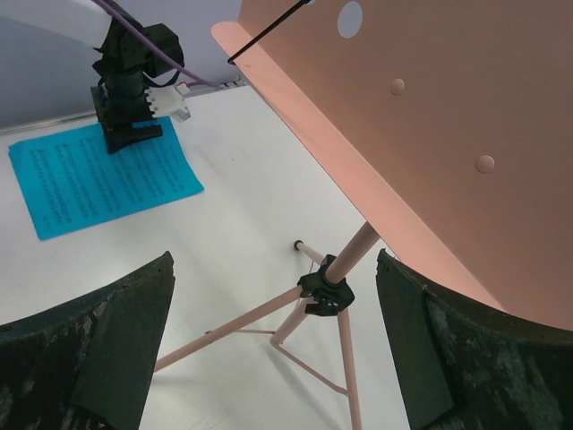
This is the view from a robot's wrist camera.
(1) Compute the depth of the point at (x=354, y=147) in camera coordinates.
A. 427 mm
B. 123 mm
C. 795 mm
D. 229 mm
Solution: D
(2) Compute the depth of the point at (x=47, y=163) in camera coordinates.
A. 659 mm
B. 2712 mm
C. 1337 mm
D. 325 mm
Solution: A
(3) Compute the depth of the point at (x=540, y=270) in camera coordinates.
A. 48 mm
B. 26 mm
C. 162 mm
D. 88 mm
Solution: C
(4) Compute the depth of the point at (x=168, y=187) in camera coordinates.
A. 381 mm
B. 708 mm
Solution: B
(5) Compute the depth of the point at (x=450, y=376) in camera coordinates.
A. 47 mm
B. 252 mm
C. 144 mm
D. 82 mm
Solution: D
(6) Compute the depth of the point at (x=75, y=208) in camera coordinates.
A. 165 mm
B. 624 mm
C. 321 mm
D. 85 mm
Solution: B
